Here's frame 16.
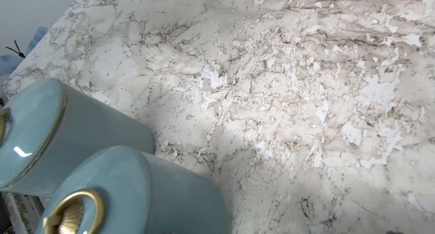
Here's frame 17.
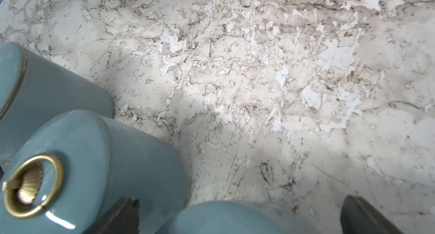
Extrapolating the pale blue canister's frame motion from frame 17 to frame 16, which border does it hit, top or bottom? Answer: bottom
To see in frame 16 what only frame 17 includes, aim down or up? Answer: down
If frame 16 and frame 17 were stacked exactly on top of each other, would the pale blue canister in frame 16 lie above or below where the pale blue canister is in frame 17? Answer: below
